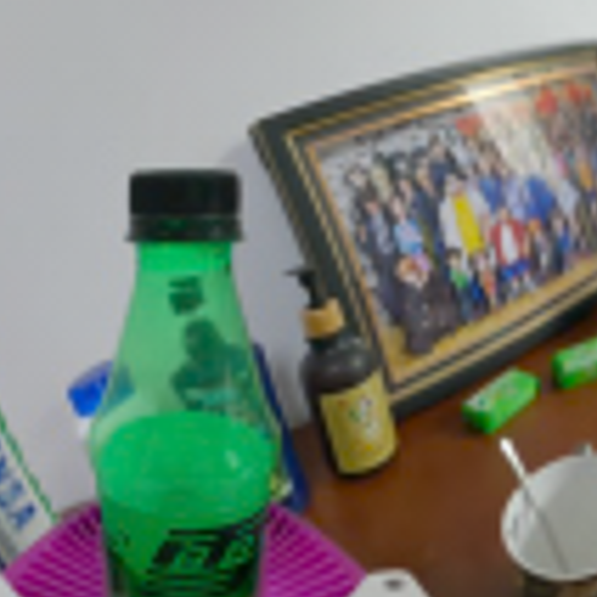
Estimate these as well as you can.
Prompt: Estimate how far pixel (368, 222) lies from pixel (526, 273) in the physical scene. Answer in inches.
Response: 8.7

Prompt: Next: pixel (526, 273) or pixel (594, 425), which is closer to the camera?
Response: pixel (594, 425)

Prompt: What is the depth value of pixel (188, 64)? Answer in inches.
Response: 19.9

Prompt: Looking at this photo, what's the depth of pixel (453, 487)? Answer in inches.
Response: 15.9

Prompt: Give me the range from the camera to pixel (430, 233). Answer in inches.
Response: 21.3

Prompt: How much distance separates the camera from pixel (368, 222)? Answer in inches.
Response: 20.8

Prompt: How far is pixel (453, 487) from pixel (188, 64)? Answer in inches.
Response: 20.2

